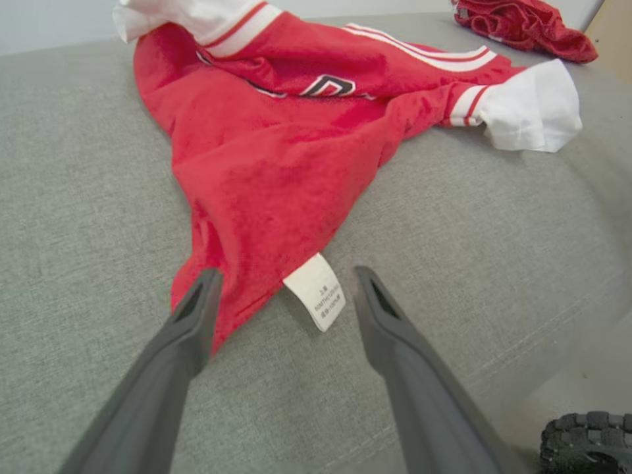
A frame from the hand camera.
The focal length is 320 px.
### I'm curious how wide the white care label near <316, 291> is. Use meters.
around 0.031 meters

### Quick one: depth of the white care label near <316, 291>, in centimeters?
around 15.5 centimeters

